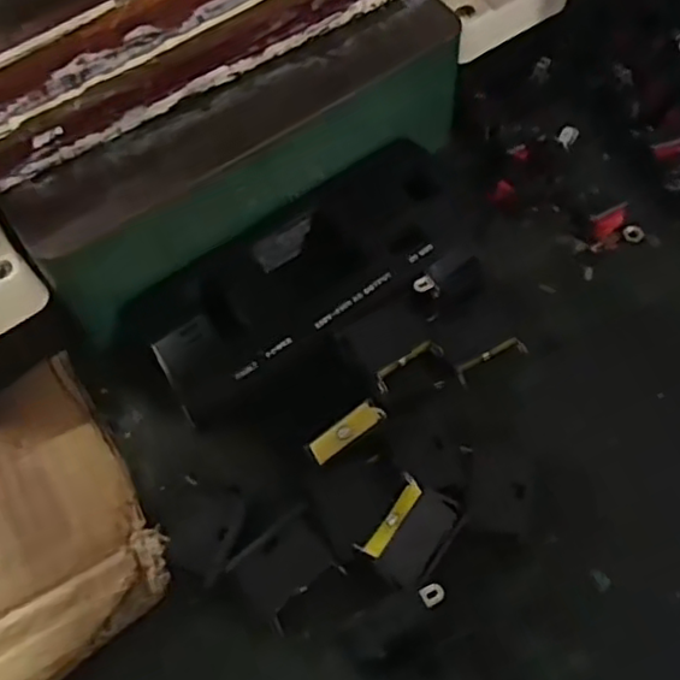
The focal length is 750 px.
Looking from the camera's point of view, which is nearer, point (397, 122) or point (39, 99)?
point (39, 99)

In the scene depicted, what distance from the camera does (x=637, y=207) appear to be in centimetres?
32.8

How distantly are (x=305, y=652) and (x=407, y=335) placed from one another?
0.389 ft

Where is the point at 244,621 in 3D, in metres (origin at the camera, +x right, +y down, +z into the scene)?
(-0.032, 0.094, 0.252)

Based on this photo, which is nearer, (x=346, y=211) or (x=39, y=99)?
(x=39, y=99)

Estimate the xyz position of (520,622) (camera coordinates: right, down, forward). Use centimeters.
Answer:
(5.9, 9.3, 25.1)

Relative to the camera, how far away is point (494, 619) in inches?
9.78

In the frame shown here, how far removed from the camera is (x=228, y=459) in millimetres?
287

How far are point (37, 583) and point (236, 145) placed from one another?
0.18 metres

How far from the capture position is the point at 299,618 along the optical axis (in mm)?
257

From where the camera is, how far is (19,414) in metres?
0.30

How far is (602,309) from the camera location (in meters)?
0.31

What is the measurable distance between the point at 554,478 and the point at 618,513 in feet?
0.08

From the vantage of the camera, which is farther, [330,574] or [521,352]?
[521,352]

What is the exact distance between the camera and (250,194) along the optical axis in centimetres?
29.5

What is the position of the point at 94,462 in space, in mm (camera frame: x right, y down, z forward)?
(-94, 47, 288)

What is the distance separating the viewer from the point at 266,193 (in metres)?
0.30

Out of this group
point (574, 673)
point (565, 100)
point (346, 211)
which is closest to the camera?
point (574, 673)

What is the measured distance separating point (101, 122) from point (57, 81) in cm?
2.0

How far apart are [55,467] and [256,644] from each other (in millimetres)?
103

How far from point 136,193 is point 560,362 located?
0.571 ft

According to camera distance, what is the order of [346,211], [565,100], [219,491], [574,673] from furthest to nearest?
1. [565,100]
2. [346,211]
3. [219,491]
4. [574,673]

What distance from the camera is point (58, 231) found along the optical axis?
265mm
